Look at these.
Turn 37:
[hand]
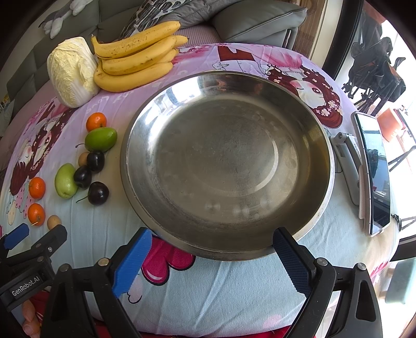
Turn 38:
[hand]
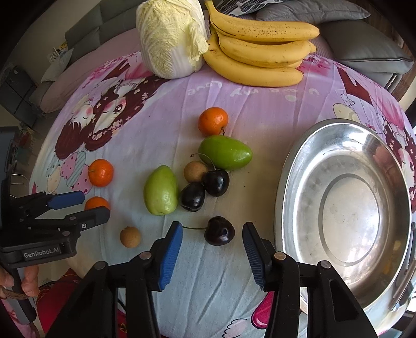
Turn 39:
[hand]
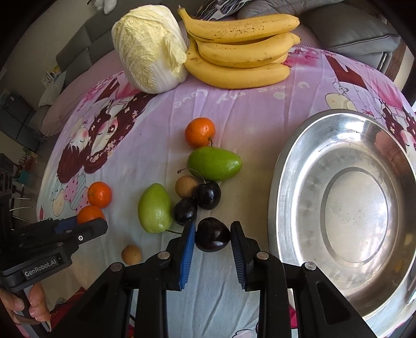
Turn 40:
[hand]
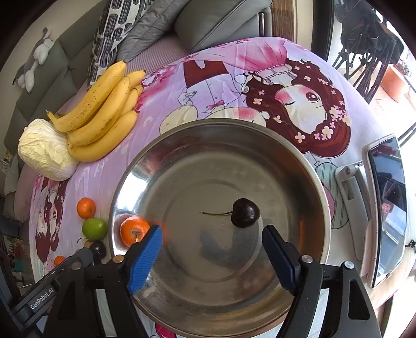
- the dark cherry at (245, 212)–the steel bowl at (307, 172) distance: 68 mm
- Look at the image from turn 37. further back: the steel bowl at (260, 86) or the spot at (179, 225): The steel bowl at (260, 86)
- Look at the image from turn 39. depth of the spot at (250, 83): 196 mm
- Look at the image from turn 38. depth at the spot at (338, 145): 151 mm
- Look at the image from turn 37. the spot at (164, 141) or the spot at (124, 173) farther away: The spot at (164, 141)
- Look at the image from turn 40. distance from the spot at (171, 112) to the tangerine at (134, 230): 178 mm
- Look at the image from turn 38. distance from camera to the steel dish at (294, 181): 139 mm
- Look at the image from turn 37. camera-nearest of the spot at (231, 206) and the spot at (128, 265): The spot at (128, 265)
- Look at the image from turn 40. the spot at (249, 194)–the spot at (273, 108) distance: 117 mm
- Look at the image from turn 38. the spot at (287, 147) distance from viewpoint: 166 mm
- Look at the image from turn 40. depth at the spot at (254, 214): 139 mm
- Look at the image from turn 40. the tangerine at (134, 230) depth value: 151 mm
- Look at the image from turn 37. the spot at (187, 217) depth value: 149 mm
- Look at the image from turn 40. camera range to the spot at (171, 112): 225 mm
